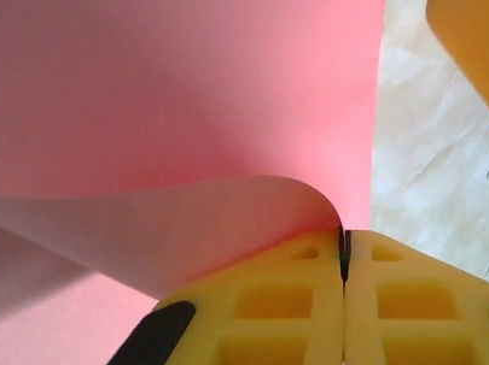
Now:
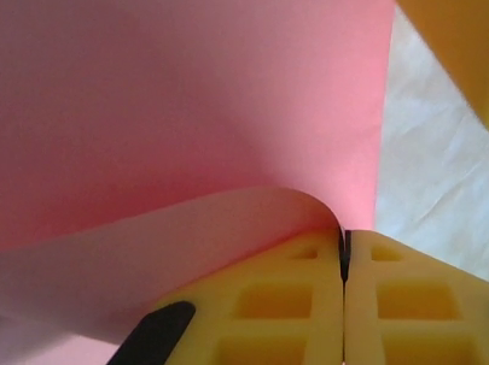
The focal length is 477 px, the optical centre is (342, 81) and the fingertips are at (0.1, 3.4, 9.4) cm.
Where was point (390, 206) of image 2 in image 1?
[382, 162]
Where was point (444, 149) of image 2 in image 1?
[435, 108]
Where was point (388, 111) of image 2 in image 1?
[380, 63]
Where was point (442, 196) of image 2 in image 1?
[434, 157]
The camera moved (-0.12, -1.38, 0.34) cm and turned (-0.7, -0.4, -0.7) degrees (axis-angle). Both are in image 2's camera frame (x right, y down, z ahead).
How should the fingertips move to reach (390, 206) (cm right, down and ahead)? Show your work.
In image 1: (382, 162)
Lens distortion: small
Without the rotation = (382, 162) rotated by (0.7, 0.4, 0.7) degrees = (384, 157)
Parallax in y = 157 - 206 = -49 px
Pixels from centre = 157 - 81 = 76 px
Depth = (focal length × move down - pixels from centre × move ahead) / parallax = (477 × (-1.38) - 76 × 0.34) / (-49) = (-658.26 - 25.84) / (-49) = -684.1 / (-49) = 14.0 cm
Right of the camera = (x - centre x) × depth / focal length = (390 - 342) × 14.0 / 477 = 1.4 cm
Down from the camera = (y - centre y) × depth / focal length = (206 - 81) × 14.0 / 477 = 3.7 cm
From the fingertips = (right, down, depth) - fingertips = (1.4, 3.7, 14.0) - (0.1, 3.4, 9.4) = (1.3, 0.3, 4.6) cm
Between the fingers? no
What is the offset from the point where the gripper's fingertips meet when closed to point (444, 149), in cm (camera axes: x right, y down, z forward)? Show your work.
In image 1: (435, 108)
Lens distortion: small
Without the rotation = (435, 108) rotated by (0.7, 0.4, 0.7) degrees = (438, 103)
Parallax in y = 103 - 149 = -46 px
Pixels from centre = 103 - 81 = 22 px
Depth = (focal length × move down - pixels from centre × move ahead) / parallax = (477 × (-1.38) - 22 × 0.34) / (-46) = (-658.26 - 7.48) / (-46) = -665.74 / (-46) = 14.5 cm
Right of the camera = (x - centre x) × depth / focal length = (444 - 342) × 14.5 / 477 = 3.1 cm
Down from the camera = (y - centre y) × depth / focal length = (149 - 81) × 14.5 / 477 = 2.1 cm
From the fingertips = (right, down, depth) - fingertips = (3.1, 2.1, 14.5) - (0.1, 3.4, 9.4) = (3.0, -1.3, 5.1) cm
Between the fingers? no
